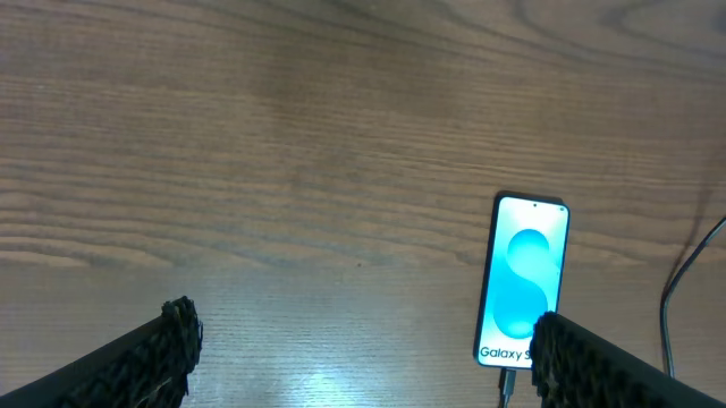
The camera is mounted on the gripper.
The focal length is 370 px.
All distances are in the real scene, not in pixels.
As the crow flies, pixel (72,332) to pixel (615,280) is 48.8 cm.
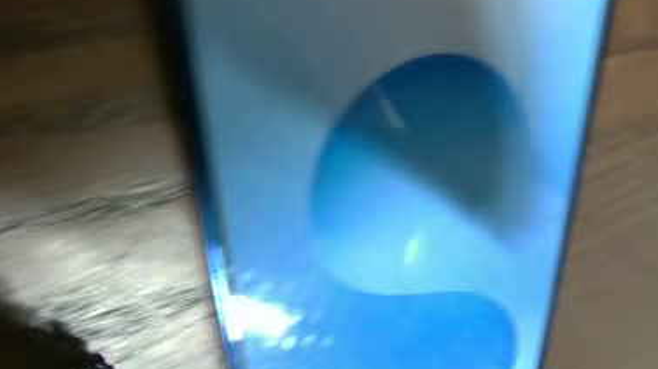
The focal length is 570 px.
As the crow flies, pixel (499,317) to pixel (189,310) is 6.6 cm.
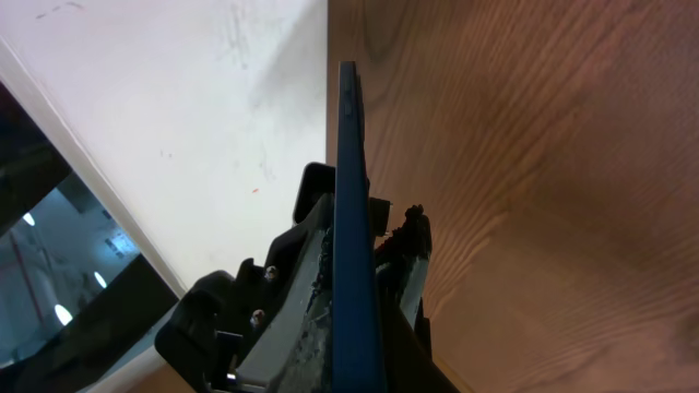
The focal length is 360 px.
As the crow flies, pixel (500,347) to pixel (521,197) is 33.5 cm.
